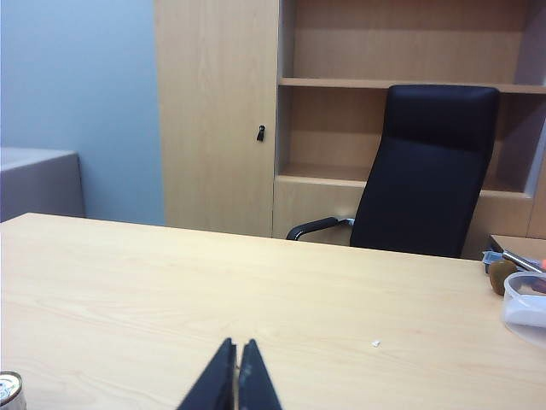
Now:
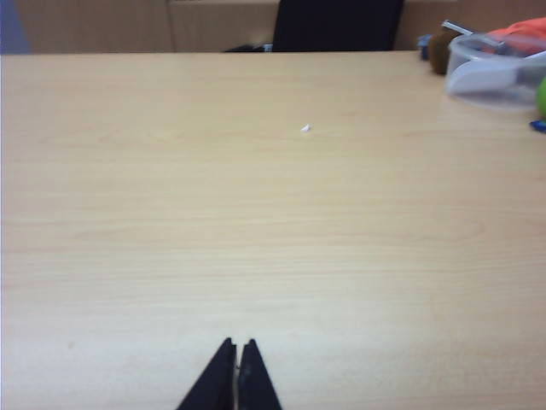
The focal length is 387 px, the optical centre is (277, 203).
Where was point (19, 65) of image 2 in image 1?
[164, 239]
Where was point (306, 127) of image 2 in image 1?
[377, 342]
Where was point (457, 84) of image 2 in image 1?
[512, 316]
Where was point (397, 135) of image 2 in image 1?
[453, 364]
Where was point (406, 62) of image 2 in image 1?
[471, 275]
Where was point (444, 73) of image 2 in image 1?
[502, 297]
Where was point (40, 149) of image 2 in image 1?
[180, 332]
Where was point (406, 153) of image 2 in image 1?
[459, 386]
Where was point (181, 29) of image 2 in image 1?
[280, 200]
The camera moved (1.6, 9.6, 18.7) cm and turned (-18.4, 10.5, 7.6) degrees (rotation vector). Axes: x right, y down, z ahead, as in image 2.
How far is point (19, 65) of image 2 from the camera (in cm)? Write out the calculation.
Match in image 1: (164, 239)
Lens distortion: small
Without the rotation = (164, 239) rotated by (18.4, -10.5, -7.6) degrees = (77, 132)
Parallax in y = 132 − 65 = 67 px
Pixels from centre = 132 − 203 = -71 px
Depth = (focal length × move down − pixels from centre × move ahead) ÷ parallax = (387 × 9.6 − (-71) × 18.7) ÷ 67 = (3715.2 − (-1327.7)) ÷ 67 = 5042.9 ÷ 67 = 75.3 cm
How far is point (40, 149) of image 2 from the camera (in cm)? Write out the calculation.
Match in image 1: (180, 332)
Lens distortion: small
Without the rotation = (180, 332) rotated by (18.4, -10.5, -7.6) degrees = (118, 223)
Parallax in x = 118 − 40 = 78 px
Pixels from centre = 118 − 277 = -159 px
Depth = (focal length × move right − pixels from centre × move ahead) ÷ parallax = (387 × 1.6 − (-159) × 18.7) ÷ 78 = (619.2 − (-2973.3)) ÷ 78 = 3592.5 ÷ 78 = 46.1 cm
